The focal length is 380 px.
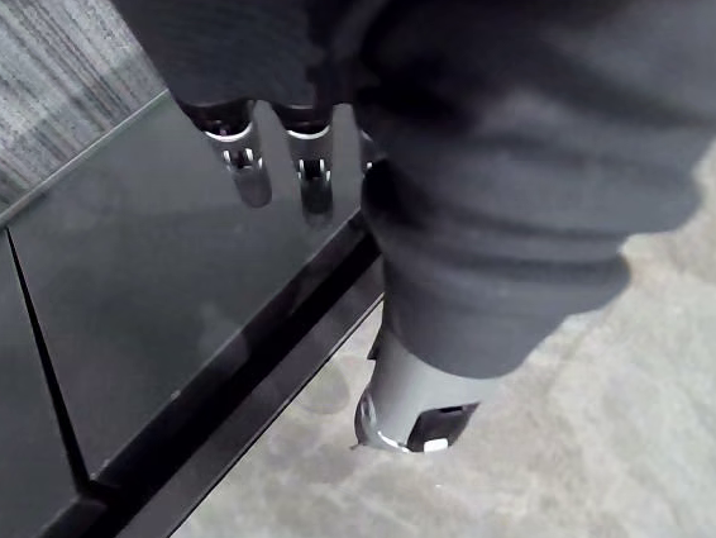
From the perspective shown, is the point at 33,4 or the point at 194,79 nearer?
the point at 194,79

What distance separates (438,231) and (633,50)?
31mm

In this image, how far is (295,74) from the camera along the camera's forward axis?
72 millimetres

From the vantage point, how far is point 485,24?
0.148ft

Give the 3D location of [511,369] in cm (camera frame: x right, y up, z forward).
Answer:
(3.2, -2.1, 7.9)

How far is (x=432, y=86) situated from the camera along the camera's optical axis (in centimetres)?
5.2

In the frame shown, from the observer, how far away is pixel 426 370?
0.082 metres

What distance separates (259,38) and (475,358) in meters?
0.071

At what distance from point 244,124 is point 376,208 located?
0.277 ft

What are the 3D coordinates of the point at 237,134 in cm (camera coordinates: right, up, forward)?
(-4.3, 4.8, 13.9)

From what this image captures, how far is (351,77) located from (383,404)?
3.05 inches

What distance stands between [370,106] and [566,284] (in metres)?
0.042

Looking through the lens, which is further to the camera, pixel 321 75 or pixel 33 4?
pixel 33 4

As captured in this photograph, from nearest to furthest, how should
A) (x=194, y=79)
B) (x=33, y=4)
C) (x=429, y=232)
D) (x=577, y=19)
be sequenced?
(x=577, y=19), (x=429, y=232), (x=194, y=79), (x=33, y=4)

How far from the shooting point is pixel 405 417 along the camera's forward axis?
9.9cm

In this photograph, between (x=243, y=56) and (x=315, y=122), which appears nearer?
(x=243, y=56)

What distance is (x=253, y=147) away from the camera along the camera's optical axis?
0.491 ft

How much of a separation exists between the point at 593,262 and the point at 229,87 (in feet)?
0.260

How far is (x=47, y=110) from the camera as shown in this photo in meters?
0.563

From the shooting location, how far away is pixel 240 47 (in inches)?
2.79

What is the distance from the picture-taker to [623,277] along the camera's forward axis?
0.064m

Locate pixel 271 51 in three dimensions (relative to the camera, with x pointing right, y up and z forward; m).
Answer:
(-0.015, 0.038, 0.069)

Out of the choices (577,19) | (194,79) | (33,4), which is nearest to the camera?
(577,19)
